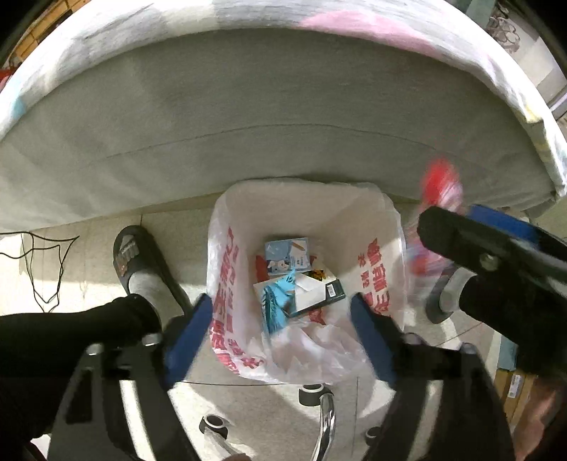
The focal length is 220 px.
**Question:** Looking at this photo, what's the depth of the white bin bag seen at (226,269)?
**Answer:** 25.5 centimeters

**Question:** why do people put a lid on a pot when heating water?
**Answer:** A lid keeps the heat in, so the water boils faster.

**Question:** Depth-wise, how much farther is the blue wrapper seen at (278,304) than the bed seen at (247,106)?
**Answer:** 26.8 centimeters

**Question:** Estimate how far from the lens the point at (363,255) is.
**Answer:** 32.4 centimeters

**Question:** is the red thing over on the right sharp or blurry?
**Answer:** blurry

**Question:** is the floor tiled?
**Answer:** yes, it's tiled

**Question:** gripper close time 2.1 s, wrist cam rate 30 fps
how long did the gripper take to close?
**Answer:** The gripper took 2.1 s to close.

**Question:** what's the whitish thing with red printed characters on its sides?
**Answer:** It's a plastic bag, standing open with some rubbish in it.

